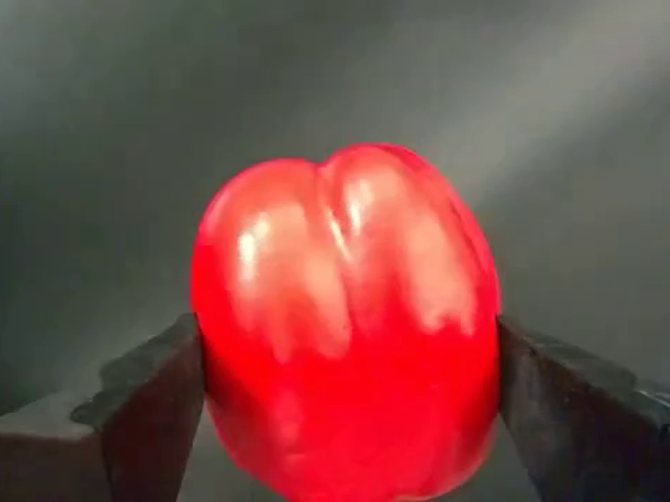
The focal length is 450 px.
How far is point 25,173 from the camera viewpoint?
186 millimetres

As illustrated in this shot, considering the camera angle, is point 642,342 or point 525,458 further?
point 642,342

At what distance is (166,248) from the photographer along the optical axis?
0.189 metres

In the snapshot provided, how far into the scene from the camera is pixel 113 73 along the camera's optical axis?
186mm

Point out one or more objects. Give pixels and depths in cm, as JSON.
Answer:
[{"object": "red pepper", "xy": [345, 321], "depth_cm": 8.8}]

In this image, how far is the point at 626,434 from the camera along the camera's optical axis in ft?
0.214

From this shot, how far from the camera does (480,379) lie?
0.305 ft

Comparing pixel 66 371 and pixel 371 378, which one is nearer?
pixel 371 378

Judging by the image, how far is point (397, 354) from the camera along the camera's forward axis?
0.088 meters

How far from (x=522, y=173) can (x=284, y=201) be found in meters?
0.134

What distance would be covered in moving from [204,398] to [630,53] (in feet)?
0.690

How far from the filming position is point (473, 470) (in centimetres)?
9.9

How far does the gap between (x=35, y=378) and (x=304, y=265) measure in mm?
171

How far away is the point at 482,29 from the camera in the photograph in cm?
19.0

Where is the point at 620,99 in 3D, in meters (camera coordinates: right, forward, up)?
(0.117, 0.193, 0.062)

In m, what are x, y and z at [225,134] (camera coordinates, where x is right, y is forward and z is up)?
(-0.046, 0.188, 0.049)

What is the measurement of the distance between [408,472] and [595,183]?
0.512 feet
